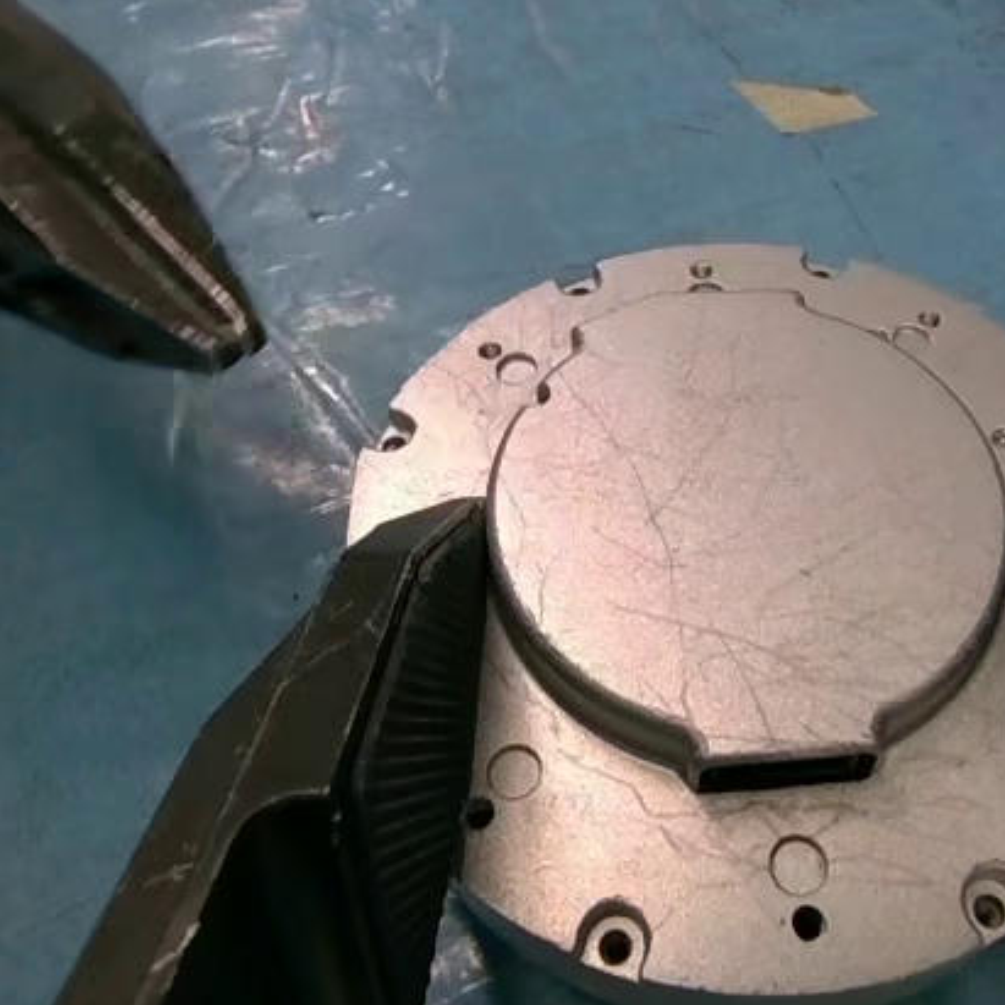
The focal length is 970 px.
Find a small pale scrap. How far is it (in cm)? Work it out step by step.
Location: (798, 108)
Opposite edges: (755, 106), (874, 113)
Size in the image = √((874 - 755)² + (113 - 106)²) = 119 px
Actual size ≈ 2.5 cm
Distance from the camera = focal length · actual size / size in the image = 970 · 2.5 / 119 = 20.4 cm
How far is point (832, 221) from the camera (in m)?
0.18
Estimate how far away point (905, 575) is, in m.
0.09
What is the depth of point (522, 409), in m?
0.11
